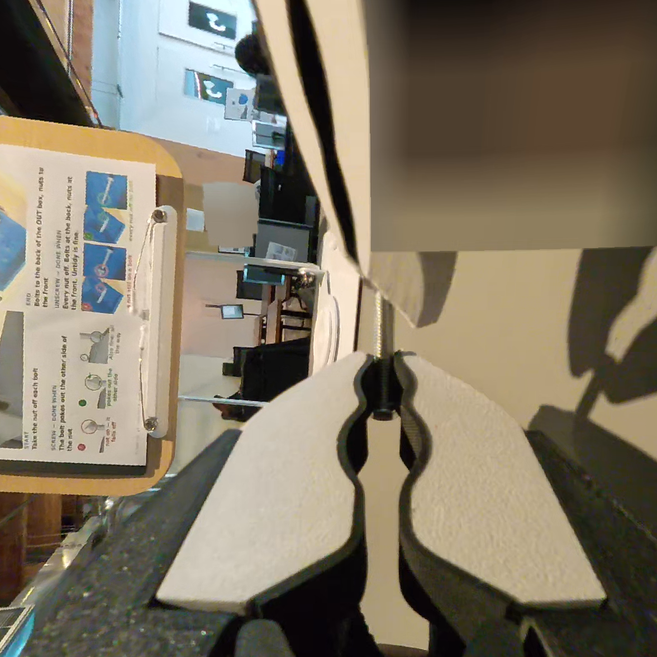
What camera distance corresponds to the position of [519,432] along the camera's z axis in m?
0.091

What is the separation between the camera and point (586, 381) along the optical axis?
13.2 cm

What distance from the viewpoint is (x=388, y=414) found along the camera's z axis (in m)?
0.128

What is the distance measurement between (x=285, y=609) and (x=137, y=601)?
21 millimetres

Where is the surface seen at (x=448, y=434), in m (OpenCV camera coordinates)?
(0.026, 0.023, 0.091)

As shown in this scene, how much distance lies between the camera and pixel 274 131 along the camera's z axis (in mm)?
3814

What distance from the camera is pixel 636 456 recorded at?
0.110m

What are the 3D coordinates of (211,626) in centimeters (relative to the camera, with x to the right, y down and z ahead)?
(-1.6, 4.1, 5.8)

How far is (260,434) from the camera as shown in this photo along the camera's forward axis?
0.095 meters

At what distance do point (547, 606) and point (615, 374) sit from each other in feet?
0.290

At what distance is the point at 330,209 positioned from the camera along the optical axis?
114mm

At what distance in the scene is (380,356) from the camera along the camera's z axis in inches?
4.78

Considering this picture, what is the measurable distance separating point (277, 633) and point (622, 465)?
107 mm

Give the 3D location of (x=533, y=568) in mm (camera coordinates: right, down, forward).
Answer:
(31, 37, 61)

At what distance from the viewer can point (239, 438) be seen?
9.5 cm
